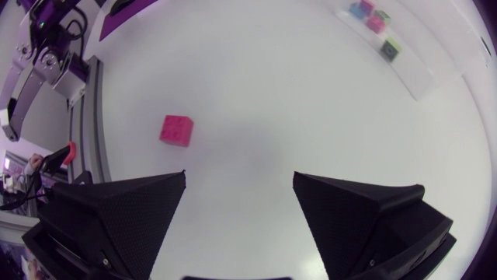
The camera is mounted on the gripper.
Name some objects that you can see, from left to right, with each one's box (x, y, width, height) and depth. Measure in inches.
- pink toy block: [159, 115, 34, 32], 7.7 in
- blue toy block: [349, 3, 18, 17], 9.2 in
- pink toy block: [359, 0, 15, 16], 8.1 in

